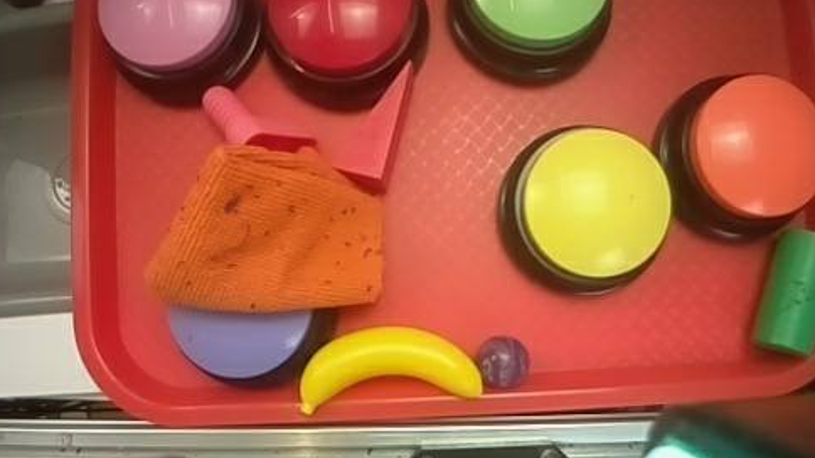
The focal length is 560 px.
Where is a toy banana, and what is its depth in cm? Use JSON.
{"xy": [389, 366], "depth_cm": 26.8}
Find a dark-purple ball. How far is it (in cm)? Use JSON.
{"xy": [506, 359], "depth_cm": 27.0}
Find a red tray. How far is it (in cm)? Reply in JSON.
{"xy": [433, 187], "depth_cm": 29.4}
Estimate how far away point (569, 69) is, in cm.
29.4
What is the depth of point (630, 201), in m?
0.26
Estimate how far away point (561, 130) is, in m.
0.28
